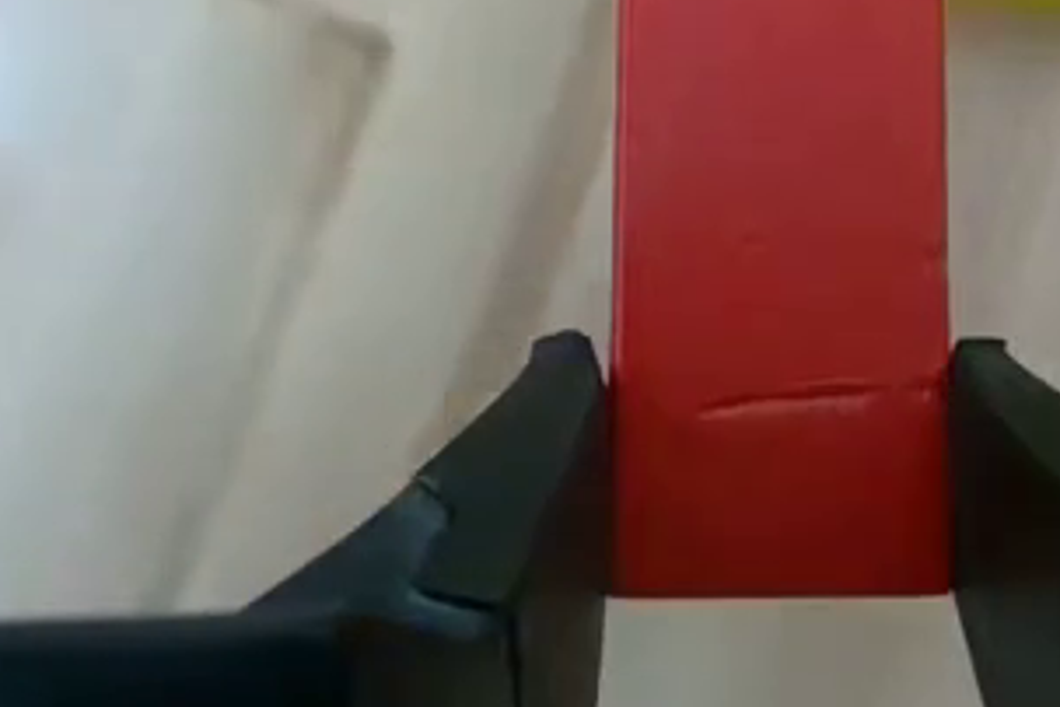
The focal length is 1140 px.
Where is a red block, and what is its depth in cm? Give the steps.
Pixel: (781, 152)
Edge pixels: (617, 259), (942, 259)
Apparent size = 942 − 617 = 325 px
True size ≈ 2.8 cm
Distance = focal length × true size / apparent size = 1140 × 2.8 / 325 = 9.8 cm
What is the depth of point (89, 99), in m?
0.21
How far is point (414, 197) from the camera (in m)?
0.20
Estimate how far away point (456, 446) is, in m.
0.08
